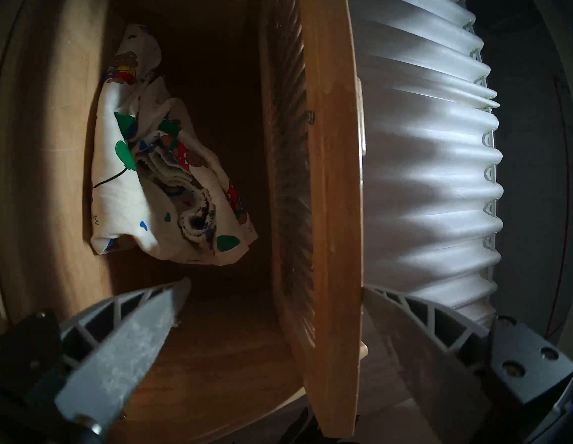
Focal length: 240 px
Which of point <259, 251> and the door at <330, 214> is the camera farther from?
point <259, 251>
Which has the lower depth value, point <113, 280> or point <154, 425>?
point <154, 425>
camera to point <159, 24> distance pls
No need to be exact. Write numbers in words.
twenty-three centimetres
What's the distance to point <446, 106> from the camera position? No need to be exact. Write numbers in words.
one hundred thirty-one centimetres
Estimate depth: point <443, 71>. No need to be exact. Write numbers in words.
one hundred twenty-eight centimetres
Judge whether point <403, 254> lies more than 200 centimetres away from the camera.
no
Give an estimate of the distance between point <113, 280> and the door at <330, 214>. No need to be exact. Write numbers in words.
nineteen centimetres
